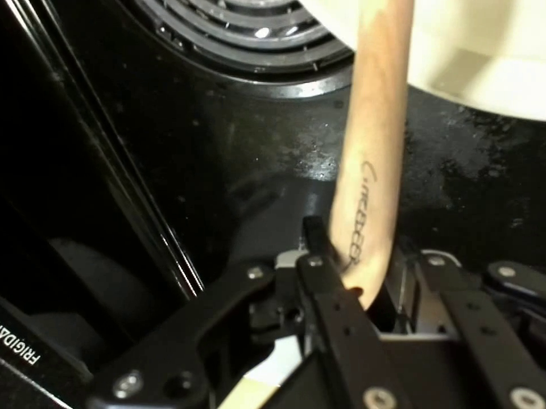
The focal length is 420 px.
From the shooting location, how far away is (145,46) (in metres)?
0.290

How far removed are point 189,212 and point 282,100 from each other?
0.177m

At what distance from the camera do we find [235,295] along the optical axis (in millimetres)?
111

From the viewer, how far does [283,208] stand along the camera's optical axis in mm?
369

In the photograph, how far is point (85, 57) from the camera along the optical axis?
31.3 centimetres

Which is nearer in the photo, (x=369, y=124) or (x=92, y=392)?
(x=92, y=392)

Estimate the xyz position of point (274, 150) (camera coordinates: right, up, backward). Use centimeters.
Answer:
(0.1, 4.2, -32.3)

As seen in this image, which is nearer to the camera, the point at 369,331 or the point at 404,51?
the point at 369,331

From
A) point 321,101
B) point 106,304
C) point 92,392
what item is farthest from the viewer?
point 106,304

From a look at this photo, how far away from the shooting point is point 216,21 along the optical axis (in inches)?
9.78

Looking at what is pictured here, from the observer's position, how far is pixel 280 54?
0.250 m

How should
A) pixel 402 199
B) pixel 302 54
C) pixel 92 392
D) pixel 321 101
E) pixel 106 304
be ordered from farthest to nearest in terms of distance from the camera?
pixel 106 304
pixel 402 199
pixel 321 101
pixel 302 54
pixel 92 392

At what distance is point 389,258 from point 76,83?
0.284 meters

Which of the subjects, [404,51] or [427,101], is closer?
[404,51]

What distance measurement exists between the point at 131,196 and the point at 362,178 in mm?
307

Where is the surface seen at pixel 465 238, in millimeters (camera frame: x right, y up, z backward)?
(152, -27, -328)

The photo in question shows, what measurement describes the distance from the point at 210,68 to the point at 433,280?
0.216 meters

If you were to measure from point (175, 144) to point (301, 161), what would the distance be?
0.356 ft

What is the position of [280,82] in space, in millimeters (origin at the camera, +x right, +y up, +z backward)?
(5, 79, -272)

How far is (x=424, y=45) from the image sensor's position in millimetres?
178

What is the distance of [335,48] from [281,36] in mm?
32

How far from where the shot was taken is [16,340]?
30.1 centimetres

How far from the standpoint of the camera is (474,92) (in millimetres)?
173
